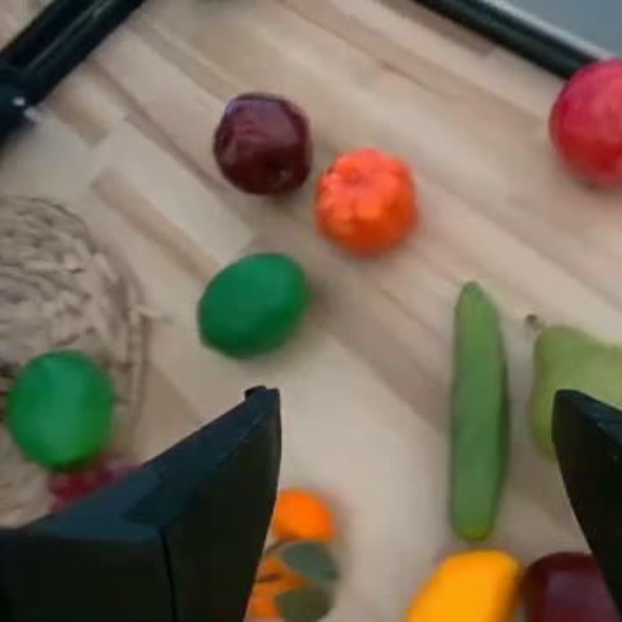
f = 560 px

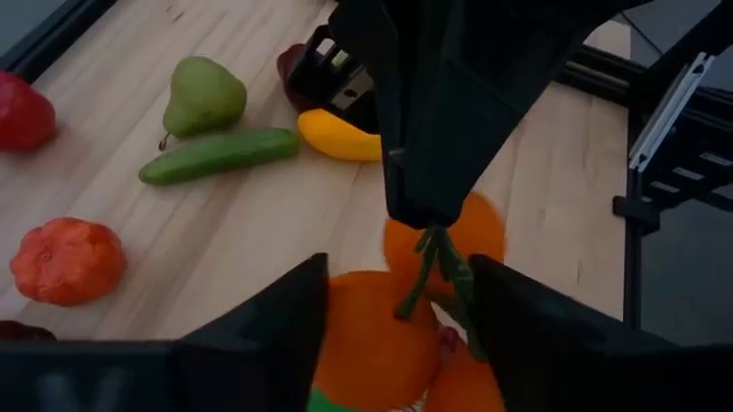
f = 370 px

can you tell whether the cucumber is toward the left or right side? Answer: left
